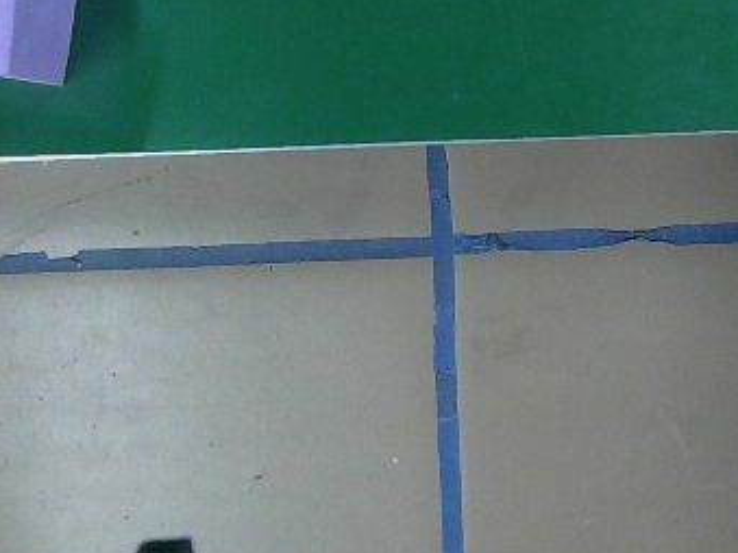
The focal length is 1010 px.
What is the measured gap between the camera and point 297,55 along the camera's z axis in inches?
15.86

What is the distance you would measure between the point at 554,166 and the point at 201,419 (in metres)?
0.212

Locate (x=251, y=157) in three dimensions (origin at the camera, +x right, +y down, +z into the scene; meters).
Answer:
(-0.056, -0.057, 0.485)

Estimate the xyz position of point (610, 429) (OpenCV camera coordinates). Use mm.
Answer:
(118, 75, 496)

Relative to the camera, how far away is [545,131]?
39.9 cm

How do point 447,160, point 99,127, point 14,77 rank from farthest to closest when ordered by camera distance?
point 447,160 → point 99,127 → point 14,77

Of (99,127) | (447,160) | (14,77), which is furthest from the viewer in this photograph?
(447,160)

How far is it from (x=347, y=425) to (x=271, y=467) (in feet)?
0.141

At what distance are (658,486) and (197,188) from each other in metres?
0.268

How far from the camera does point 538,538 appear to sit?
1.662ft

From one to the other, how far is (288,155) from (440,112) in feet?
0.351

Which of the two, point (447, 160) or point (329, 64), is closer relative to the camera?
point (329, 64)

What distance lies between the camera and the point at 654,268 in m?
0.482

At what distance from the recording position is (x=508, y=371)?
0.494m

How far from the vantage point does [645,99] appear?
396mm

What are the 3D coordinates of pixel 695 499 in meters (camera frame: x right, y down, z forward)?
(0.161, 0.110, 0.499)

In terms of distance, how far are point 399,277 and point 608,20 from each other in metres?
0.163

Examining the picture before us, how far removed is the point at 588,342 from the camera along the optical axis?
0.489m

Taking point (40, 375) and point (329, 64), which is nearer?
point (329, 64)

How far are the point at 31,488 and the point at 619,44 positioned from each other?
1.161ft

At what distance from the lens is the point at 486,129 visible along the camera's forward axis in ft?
1.315

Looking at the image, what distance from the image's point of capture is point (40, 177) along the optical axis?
49.2 centimetres
